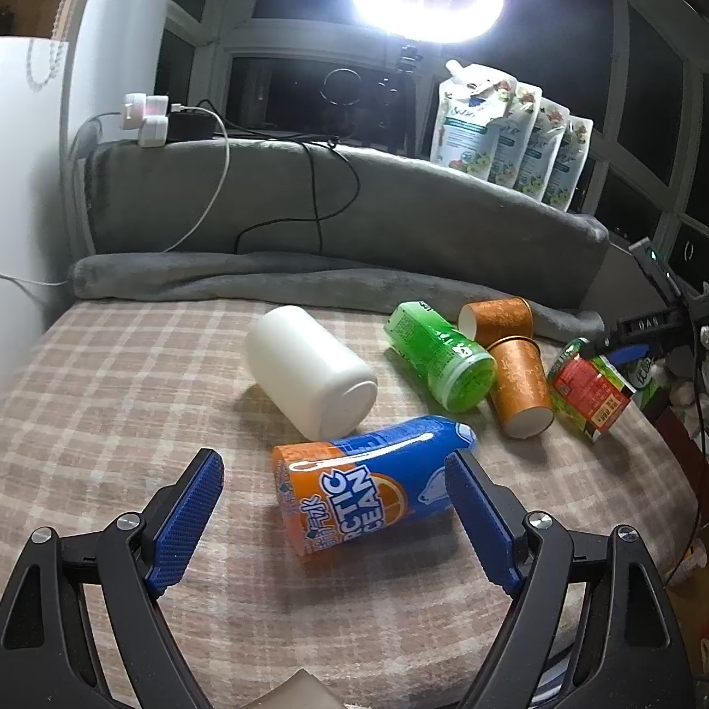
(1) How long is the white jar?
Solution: 11.3 cm
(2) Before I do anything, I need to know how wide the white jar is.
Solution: 6.5 cm
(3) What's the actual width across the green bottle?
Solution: 5.6 cm
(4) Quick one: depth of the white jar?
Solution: 22.1 cm
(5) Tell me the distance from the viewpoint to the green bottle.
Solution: 27.4 cm
